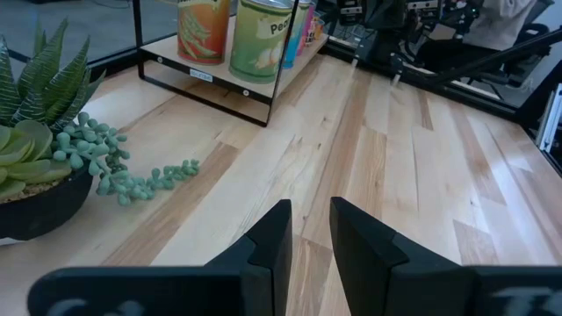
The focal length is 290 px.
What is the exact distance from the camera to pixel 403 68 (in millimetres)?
686

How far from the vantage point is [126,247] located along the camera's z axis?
0.719 ft

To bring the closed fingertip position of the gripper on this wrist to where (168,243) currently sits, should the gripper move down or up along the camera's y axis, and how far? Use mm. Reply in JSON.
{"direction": "down", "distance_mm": 48}

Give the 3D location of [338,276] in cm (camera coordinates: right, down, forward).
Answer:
(4.7, 10.0, 24.4)

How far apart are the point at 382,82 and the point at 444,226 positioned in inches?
16.54

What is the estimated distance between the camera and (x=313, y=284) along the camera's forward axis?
23.4cm

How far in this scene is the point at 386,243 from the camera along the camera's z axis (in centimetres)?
6.8

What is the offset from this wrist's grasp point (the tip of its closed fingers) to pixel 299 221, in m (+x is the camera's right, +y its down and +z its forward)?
(0.005, 0.041, 0.171)

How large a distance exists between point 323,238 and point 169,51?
32.8cm

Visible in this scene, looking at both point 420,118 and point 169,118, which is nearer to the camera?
point 169,118

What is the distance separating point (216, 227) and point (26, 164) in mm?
139

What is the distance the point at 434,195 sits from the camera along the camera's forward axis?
36.8 centimetres

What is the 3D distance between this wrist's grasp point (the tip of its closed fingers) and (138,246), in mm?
174

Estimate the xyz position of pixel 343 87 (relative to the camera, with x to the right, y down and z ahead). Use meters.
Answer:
(0.121, -0.149, 0.573)

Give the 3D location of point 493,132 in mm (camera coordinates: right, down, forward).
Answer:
(438, -60, 588)

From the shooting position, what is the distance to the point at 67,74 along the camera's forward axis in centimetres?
19.3

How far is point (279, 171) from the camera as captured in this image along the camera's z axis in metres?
0.330

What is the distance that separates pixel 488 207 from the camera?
37.5 centimetres

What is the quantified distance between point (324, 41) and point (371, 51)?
12.2cm

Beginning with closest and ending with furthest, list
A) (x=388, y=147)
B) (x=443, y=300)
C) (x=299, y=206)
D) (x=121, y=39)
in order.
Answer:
(x=443, y=300), (x=299, y=206), (x=388, y=147), (x=121, y=39)

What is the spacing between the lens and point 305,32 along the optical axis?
1.629 ft

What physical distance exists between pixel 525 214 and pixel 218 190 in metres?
0.410

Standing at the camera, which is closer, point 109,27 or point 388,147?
point 388,147

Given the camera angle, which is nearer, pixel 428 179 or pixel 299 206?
pixel 299 206

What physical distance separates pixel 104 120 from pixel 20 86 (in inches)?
5.96

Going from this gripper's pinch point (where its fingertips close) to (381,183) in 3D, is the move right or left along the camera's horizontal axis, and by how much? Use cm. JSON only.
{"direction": "right", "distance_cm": 11.3}

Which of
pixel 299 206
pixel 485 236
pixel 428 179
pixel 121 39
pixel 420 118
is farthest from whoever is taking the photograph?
pixel 121 39
